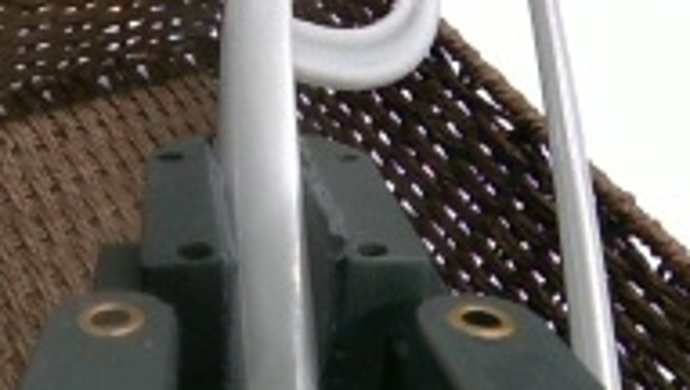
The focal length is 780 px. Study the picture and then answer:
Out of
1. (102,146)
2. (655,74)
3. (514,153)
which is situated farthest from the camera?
(655,74)

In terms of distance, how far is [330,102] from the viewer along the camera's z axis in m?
0.376

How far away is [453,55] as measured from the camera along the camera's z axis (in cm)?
31.3

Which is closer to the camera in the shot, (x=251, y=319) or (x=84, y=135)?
(x=251, y=319)

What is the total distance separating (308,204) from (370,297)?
19 mm

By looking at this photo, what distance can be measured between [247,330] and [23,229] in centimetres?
26.4

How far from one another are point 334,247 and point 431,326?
0.016 metres

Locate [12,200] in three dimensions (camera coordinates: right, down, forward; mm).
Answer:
(-146, 1, 327)

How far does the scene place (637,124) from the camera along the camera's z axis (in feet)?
1.848

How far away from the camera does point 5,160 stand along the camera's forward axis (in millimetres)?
341

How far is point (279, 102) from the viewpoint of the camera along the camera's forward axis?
0.343 ft

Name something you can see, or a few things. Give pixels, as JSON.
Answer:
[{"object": "pale grey hanger", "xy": [272, 388]}]

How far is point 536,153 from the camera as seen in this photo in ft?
0.969

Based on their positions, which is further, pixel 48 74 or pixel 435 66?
pixel 48 74

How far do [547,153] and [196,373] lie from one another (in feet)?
0.746

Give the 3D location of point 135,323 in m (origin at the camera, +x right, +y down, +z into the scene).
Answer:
(-0.021, 0.013, 0.077)

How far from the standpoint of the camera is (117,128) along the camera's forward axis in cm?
38.0

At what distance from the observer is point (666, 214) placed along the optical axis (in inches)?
19.71
